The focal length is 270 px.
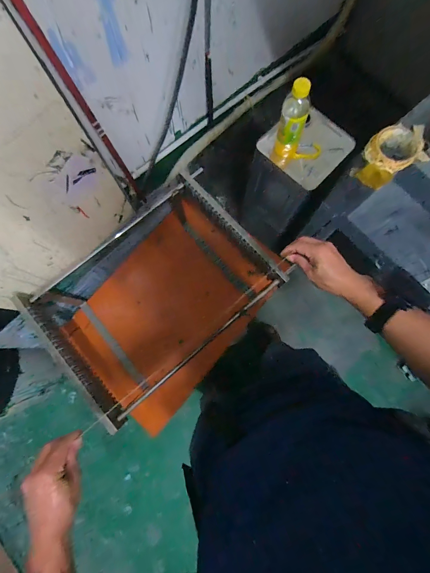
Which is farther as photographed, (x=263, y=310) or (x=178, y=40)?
(x=263, y=310)

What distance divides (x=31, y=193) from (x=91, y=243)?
267 millimetres

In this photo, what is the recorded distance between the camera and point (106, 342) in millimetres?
942

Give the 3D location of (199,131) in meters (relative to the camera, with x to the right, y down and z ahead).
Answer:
(-0.076, -0.784, 1.339)

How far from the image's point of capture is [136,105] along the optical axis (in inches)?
40.84

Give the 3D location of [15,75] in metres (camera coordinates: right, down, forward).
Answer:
(-0.281, -0.298, 0.374)

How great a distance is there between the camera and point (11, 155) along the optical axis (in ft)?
1.465

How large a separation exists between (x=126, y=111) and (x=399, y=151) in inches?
37.38

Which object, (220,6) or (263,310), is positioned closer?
(220,6)

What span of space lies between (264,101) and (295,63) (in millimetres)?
239

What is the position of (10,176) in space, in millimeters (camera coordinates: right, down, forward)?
(-363, -194, 469)

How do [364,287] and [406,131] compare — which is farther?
[406,131]

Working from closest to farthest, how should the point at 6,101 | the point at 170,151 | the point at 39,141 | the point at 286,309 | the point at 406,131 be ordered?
the point at 6,101 → the point at 39,141 → the point at 406,131 → the point at 170,151 → the point at 286,309

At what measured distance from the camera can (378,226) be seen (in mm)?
663

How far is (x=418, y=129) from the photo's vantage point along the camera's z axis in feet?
1.830

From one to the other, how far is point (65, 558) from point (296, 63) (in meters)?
1.983

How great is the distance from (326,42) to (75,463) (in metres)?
1.972

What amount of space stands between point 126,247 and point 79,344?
0.367m

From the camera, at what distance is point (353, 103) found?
140.0 centimetres

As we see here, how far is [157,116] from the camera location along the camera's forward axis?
1149 mm

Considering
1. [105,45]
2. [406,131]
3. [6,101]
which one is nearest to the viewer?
[6,101]

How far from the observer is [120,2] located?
74.0 cm

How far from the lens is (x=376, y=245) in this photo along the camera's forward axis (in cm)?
69.9
